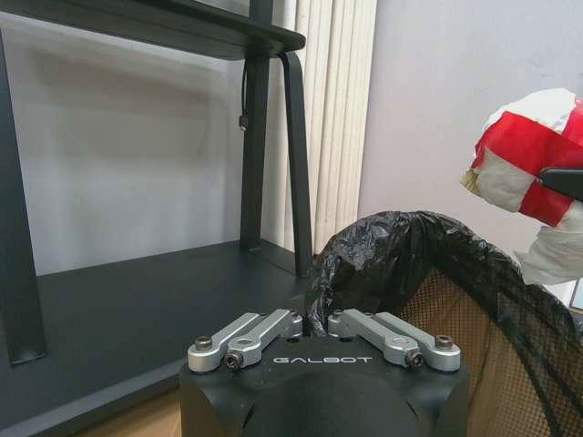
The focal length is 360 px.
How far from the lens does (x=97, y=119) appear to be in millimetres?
759

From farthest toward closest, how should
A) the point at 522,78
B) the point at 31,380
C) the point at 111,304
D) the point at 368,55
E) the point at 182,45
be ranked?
the point at 368,55 > the point at 522,78 > the point at 182,45 > the point at 111,304 > the point at 31,380

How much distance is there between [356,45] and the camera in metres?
1.053

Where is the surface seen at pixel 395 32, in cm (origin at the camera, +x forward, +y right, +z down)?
(108.5, 31.5, -58.3)

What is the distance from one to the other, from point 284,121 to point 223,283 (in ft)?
1.474

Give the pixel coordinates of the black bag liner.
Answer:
(392, 246)

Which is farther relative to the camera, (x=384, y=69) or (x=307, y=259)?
(x=384, y=69)

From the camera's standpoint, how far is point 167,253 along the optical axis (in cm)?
91.1

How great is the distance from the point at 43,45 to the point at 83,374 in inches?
23.66

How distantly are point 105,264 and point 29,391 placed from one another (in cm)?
41.3

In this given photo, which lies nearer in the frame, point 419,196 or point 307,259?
point 307,259

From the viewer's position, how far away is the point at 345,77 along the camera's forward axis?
1.050m

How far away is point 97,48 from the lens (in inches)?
28.70

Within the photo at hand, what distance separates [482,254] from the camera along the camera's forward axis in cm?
28.1

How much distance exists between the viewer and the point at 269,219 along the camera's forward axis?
102.0 cm

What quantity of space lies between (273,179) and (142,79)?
395 mm

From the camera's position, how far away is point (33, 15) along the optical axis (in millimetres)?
590

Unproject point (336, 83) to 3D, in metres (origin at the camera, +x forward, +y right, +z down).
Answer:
(1.032, 0.128, -0.405)
